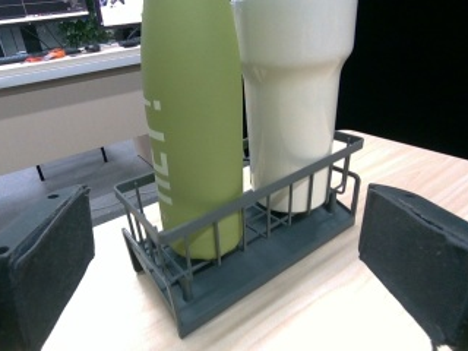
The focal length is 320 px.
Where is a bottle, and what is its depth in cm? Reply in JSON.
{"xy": [189, 44], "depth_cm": 18.4}
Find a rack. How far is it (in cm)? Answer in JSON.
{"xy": [201, 285], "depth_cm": 27.5}
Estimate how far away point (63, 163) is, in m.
2.259
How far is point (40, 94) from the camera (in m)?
1.320
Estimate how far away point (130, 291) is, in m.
0.303
